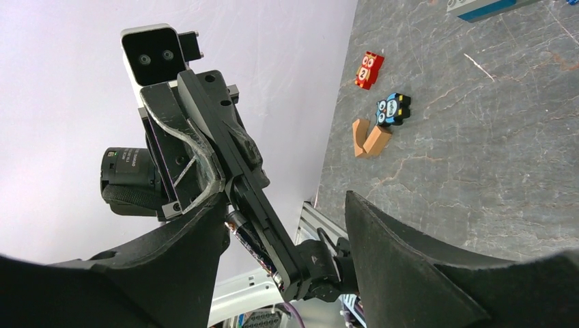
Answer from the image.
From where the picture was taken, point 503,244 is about 33 cm away.
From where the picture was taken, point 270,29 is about 69 cm away.
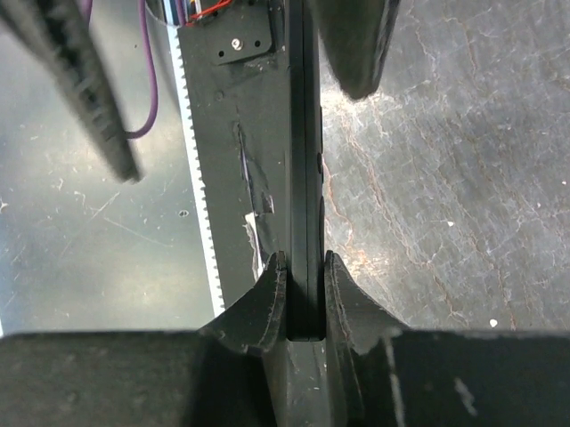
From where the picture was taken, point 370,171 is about 36 cm away.
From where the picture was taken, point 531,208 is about 31 cm away.
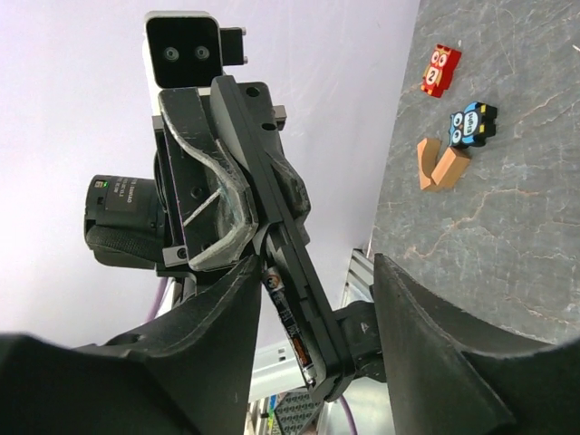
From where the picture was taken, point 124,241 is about 28 cm away.
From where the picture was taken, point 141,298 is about 73 cm away.
